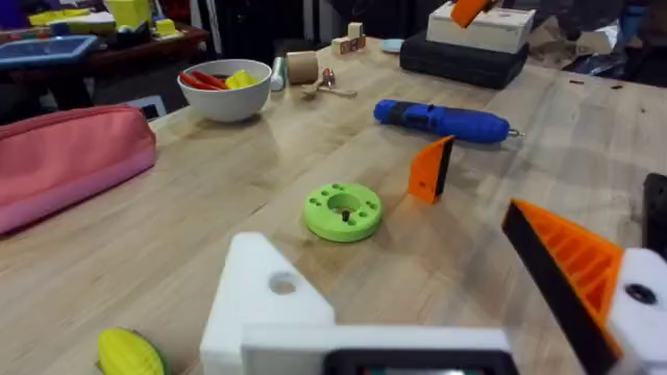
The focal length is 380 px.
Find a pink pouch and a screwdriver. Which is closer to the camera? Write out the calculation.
Pink pouch: pixel (73, 151), depth ≈ 46.3 cm
Screwdriver: pixel (477, 126), depth ≈ 55.2 cm
Depths: 46.3 < 55.2
Answer: pink pouch
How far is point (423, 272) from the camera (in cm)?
37.6
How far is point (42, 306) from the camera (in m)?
0.348
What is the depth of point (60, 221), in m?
0.445
